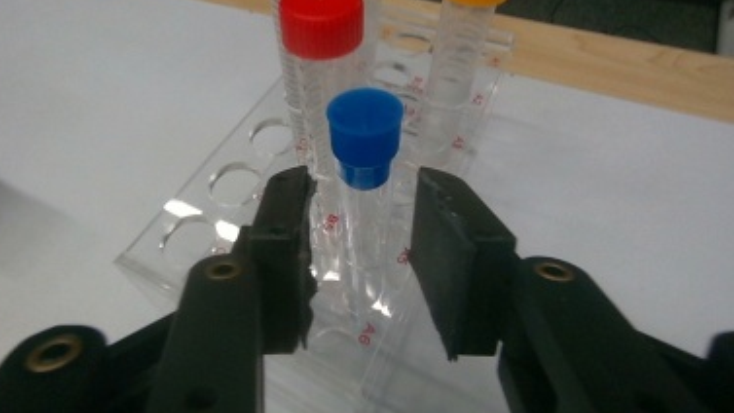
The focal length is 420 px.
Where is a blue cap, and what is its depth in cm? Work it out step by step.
Pixel: (365, 112)
Endpoints: (365, 88), (365, 189)
Span in pixels = 189 - 88 = 101 px
Real span ~ 1.9 cm
Depth = focal length * real span / span in pixels = 420 * 1.9 / 101 = 7.9 cm
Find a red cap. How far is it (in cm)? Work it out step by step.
Pixel: (322, 4)
Endpoints: (281, 20), (363, 20)
Span in pixels = 363 - 281 = 82 px
Real span ~ 2.0 cm
Depth = focal length * real span / span in pixels = 420 * 2.0 / 82 = 10.2 cm
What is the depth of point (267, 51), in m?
0.303
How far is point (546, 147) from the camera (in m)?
0.233
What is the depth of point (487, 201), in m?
0.213
